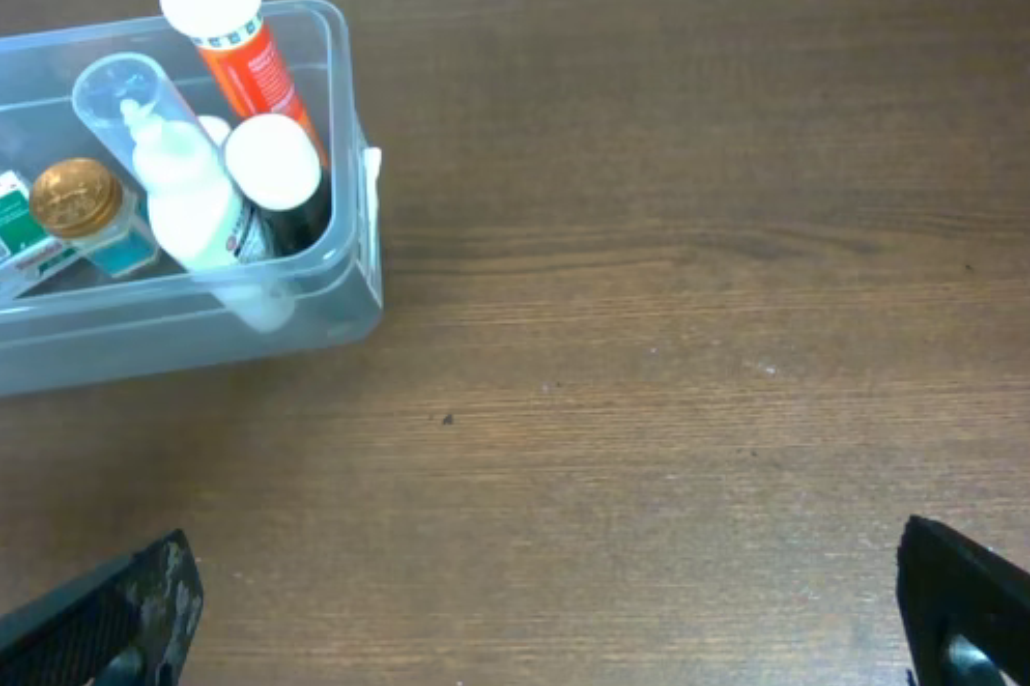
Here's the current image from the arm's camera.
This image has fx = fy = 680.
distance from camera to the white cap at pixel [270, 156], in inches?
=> Its depth is about 9.5 in.
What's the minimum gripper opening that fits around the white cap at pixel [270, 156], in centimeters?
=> 3.0 cm wide.
